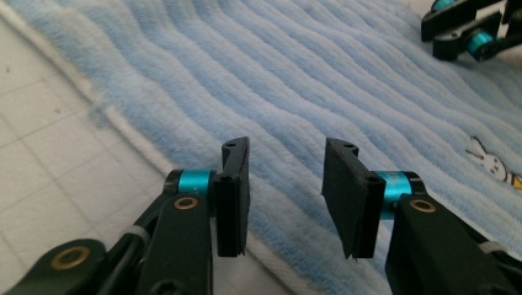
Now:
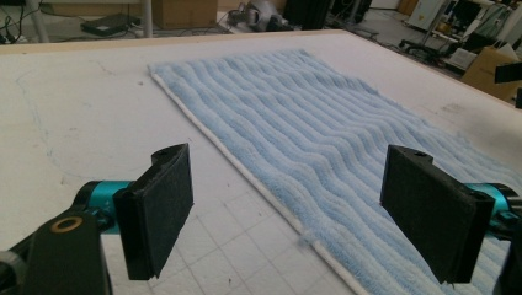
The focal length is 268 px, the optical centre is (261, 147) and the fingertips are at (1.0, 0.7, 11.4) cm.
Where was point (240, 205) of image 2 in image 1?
[23, 100]
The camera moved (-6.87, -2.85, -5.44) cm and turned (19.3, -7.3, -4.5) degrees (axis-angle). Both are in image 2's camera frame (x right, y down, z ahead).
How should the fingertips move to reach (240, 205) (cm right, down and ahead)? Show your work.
In image 1: (23, 100)
Lens distortion: small
With the camera's turn undone = (23, 100) rotated by (-19.3, 7.3, 4.5) degrees = (81, 176)
Shift in x = 81 - 240 = -159 px
Pixels from centre = 81 - 261 = -180 px
Depth = (focal length * move right - pixels from centre * move ahead) / shift = (268 * (-6.87) - (-180) * (-5.44)) / (-159) = (-1841.16 - 979.2) / (-159) = -2820.36 / (-159) = 17.7 cm
Right of the camera = (x - centre x) * depth / focal length = (240 - 261) * 17.7 / 268 = -1.4 cm
Down from the camera = (y - centre y) * depth / focal length = (205 - 147) * 17.7 / 268 = 3.8 cm
Offset = (right, down, depth) - fingertips = (-1.4, 3.8, 17.7) - (1.0, 0.7, 11.4) = (-2.4, 3.1, 6.3) cm
Between the fingers? no
